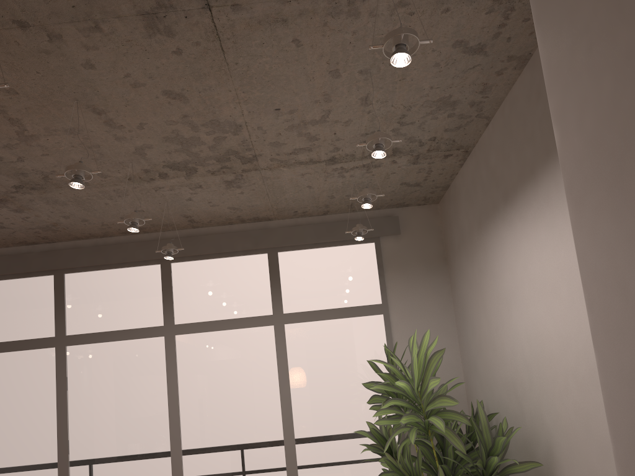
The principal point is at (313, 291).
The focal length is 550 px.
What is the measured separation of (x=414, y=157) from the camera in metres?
4.04

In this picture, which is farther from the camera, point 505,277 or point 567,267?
point 505,277

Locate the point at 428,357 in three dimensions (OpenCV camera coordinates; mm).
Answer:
(711, 414, 3394)

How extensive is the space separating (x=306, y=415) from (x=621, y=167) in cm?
427

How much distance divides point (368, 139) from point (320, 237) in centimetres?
244

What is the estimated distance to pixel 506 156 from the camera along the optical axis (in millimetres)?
3360

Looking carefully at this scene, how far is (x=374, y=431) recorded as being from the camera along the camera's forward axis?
401 cm

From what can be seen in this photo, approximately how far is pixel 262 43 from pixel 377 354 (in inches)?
123

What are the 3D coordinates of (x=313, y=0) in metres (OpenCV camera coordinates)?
(0.00, -1.21, 2.28)

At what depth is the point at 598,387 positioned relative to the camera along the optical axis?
252 centimetres

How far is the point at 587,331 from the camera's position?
101 inches

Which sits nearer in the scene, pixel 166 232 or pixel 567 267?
pixel 567 267

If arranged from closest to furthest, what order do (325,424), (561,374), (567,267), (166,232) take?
(567,267), (561,374), (325,424), (166,232)

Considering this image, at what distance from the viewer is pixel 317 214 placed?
518 cm

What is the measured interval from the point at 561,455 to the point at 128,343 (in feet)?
12.3

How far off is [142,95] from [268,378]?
9.32 ft

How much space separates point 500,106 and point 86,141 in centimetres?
254

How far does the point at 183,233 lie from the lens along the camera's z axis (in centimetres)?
525

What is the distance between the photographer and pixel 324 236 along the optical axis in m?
5.16

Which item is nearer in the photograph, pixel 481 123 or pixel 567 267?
pixel 567 267

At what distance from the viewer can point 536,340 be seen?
320cm

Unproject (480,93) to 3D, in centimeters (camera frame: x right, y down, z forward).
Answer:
(97, -116, 320)

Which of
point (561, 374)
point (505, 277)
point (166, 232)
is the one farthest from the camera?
point (166, 232)
